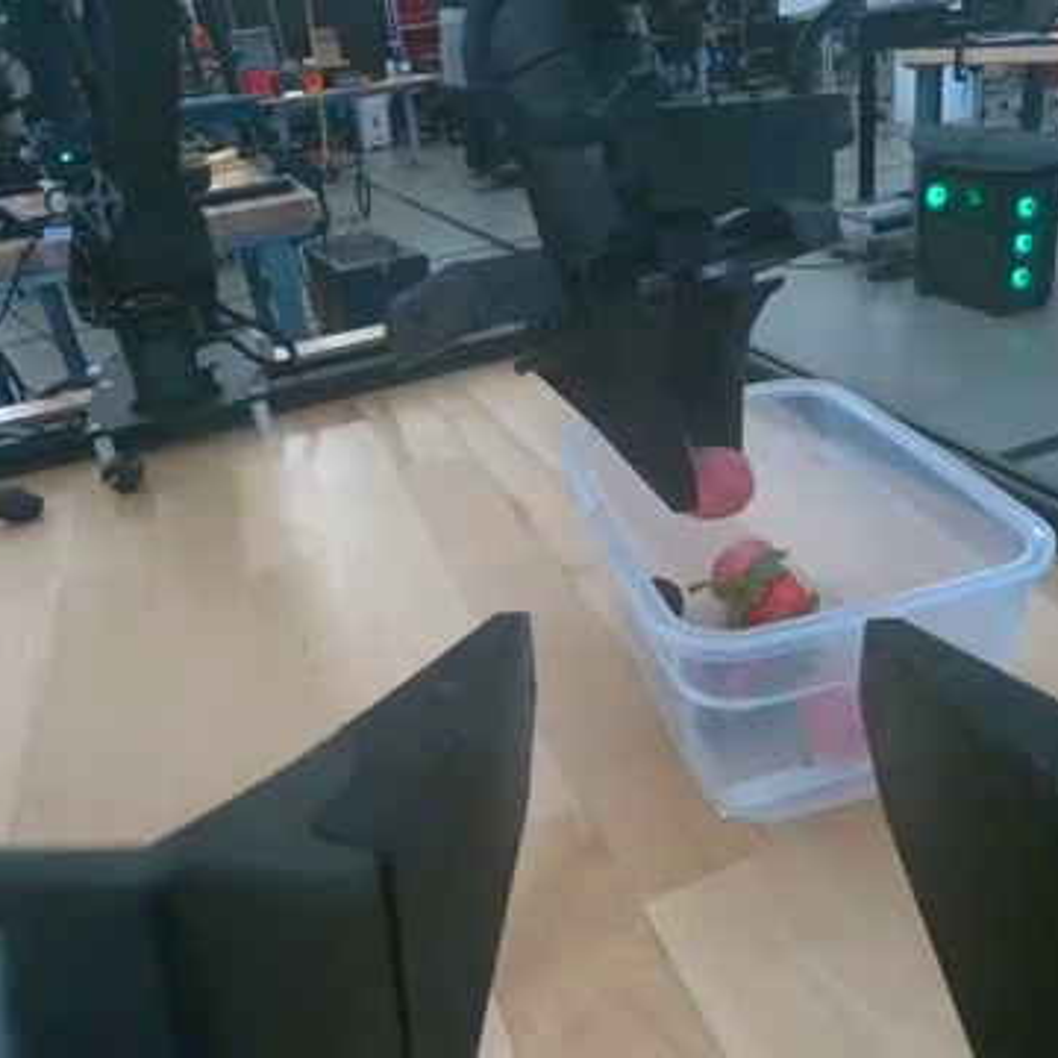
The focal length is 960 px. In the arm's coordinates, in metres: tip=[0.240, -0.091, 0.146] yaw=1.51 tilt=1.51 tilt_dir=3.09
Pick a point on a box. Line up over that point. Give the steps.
Box: pixel (918, 548)
Where the gripper would land: below the picture
Gap right in the picture: about 0.091 m
Gap up in the picture: about 0.224 m
Picture right, in the arm's axes = (cos(yaw), sin(yaw)) = (cos(1.51), sin(1.51)) = (0.061, 0.998)
Picture up, in the arm's axes = (-sin(yaw), cos(yaw)) = (-0.998, 0.061)
Move = gap right * picture right + gap up * picture up = 0.091 * (0.061, 0.998) + 0.224 * (-0.998, 0.061) = (-0.218, 0.104) m
New position = tip + move = (0.240, -0.091) + (-0.218, 0.104) = (0.022, 0.013) m
Length of the move = sqrt((-0.218)^2 + 0.104^2) = 0.242 m
Lined up before moving (within 0.02 m)? 0.242 >= 0.02, so no
